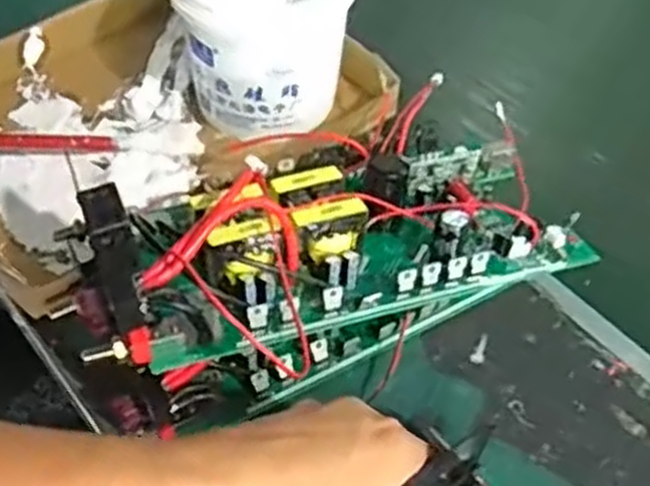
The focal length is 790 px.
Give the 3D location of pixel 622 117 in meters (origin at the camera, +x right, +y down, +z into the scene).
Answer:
(0.303, -0.127, 0.864)

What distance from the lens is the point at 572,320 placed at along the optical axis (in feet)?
1.65

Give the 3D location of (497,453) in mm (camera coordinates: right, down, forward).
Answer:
(95, 117, 443)

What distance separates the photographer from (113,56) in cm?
66.6

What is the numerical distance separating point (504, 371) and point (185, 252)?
213mm

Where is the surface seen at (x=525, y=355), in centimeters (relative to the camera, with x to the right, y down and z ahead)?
(11.9, 6.8, 48.7)

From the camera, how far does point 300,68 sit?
54.6 centimetres

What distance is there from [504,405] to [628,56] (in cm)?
52.2

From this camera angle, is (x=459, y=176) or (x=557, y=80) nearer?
(x=459, y=176)

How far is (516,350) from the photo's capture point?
0.49 metres

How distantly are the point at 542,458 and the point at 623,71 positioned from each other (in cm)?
53.9

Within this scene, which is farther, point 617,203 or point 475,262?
point 617,203

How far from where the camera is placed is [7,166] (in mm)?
569

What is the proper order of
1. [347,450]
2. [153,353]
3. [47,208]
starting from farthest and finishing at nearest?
1. [47,208]
2. [153,353]
3. [347,450]

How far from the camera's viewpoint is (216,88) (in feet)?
1.83

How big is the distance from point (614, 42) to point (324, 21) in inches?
17.38

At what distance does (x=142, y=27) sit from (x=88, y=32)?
1.94 inches

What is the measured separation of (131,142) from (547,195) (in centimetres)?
49.7

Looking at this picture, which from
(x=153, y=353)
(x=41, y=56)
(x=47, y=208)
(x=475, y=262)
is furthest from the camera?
(x=41, y=56)

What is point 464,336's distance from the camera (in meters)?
0.49

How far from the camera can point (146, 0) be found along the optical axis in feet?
2.19

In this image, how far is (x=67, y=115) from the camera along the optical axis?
59.9 cm

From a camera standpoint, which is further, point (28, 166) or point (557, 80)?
point (557, 80)
